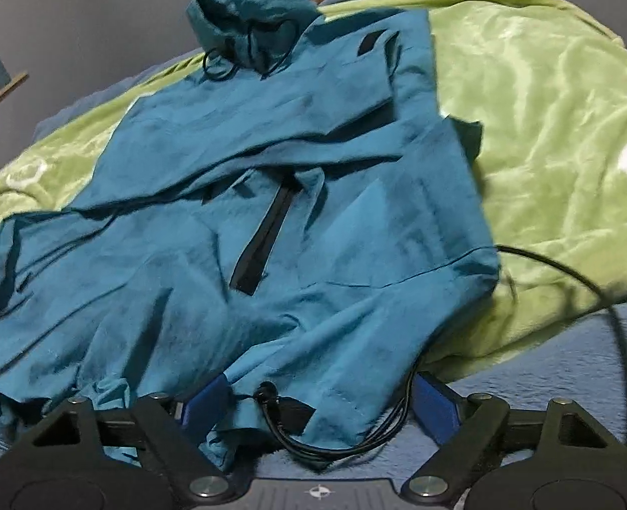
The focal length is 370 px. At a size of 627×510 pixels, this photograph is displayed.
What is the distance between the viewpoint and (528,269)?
20.2cm

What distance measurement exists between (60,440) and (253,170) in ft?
1.14

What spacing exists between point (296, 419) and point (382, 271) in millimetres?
114

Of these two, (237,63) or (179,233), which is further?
(237,63)

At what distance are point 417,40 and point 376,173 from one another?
0.26m

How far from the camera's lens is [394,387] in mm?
162

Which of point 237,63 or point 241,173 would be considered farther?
point 237,63

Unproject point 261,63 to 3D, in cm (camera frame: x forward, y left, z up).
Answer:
(60.7, 9.6, 35.3)

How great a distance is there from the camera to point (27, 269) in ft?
1.28

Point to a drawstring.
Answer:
(346, 452)

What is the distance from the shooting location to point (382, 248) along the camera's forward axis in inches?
9.74

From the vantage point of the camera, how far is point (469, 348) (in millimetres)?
193

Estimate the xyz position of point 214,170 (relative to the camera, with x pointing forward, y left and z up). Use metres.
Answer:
(0.409, 0.114, 0.099)

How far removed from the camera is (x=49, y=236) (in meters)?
0.44

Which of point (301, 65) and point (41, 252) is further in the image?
point (301, 65)

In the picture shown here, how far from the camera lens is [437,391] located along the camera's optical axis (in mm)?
108

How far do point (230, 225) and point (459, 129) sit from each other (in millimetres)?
227

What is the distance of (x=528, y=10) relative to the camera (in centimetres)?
47.3
